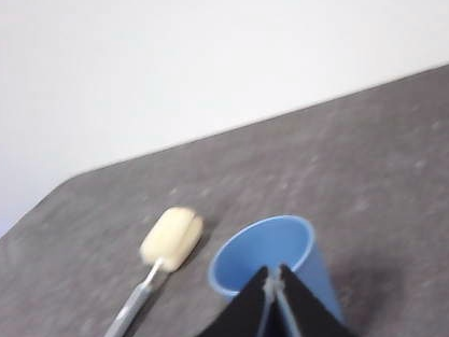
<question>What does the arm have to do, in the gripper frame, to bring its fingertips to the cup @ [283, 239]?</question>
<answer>right: 0.8 centimetres, down: 9.9 centimetres and forward: 21.2 centimetres</answer>
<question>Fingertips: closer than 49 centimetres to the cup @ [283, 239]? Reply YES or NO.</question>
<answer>YES</answer>
